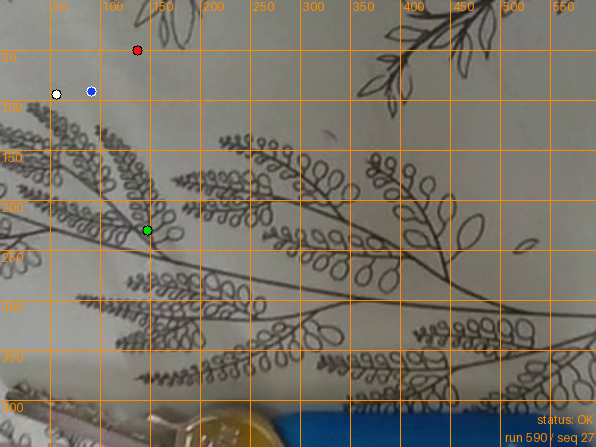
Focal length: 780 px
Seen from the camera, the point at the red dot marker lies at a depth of 3.8 inches.
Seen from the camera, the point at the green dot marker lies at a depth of 4.0 inches.
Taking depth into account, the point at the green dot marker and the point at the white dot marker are 0.8 inches apart.
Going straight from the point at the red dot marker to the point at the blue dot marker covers 0.3 inches.
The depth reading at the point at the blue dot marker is 3.8 inches.
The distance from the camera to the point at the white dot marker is 3.9 inches.
